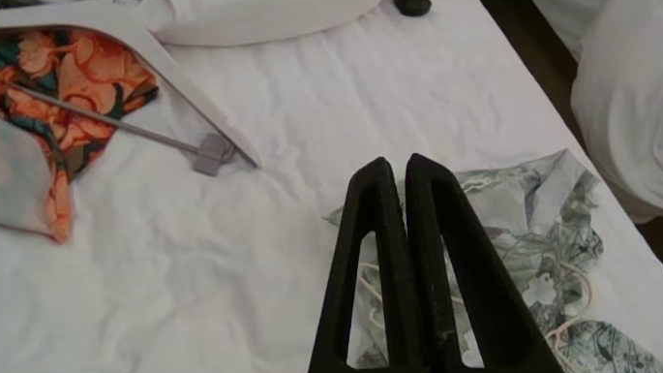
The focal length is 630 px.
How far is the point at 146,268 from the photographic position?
24.83 inches

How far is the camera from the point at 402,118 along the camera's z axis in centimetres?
86.9

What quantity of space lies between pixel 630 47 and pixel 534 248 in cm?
79.1

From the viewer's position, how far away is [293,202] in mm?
734

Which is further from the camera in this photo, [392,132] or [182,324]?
[392,132]

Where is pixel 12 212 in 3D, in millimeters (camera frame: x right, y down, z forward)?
(-316, 26, 619)

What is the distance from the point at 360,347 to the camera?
24.60 inches

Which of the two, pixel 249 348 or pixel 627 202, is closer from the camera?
pixel 249 348

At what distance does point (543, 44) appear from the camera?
5.748 feet

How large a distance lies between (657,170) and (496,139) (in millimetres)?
537

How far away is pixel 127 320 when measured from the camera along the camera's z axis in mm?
589

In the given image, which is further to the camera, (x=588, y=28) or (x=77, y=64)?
(x=588, y=28)

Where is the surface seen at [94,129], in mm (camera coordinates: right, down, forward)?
(-270, -64, 716)

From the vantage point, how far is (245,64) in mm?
864

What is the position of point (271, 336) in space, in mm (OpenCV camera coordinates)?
(-60, 148, 613)

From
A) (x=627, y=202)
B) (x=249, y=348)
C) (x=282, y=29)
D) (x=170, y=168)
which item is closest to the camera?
(x=249, y=348)

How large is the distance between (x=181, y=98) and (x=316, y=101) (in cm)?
17.9

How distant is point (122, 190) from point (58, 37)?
0.213m

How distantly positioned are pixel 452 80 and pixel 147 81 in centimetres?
44.3

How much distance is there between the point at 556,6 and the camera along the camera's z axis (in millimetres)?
1610

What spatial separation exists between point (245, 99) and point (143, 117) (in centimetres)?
13.4

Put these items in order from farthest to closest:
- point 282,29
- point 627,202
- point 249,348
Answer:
1. point 627,202
2. point 282,29
3. point 249,348

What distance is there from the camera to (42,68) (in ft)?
2.372
